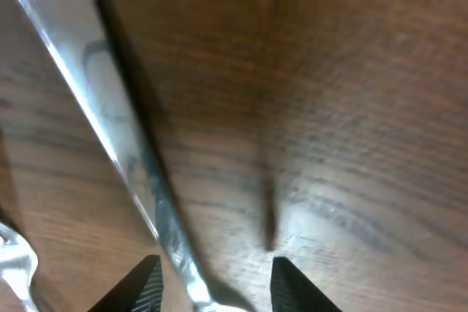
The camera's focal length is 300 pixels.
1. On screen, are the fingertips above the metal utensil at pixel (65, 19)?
no
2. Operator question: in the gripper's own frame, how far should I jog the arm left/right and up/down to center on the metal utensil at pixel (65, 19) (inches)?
1.4 to the left, 2.9 up
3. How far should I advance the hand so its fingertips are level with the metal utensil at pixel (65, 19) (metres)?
0.009
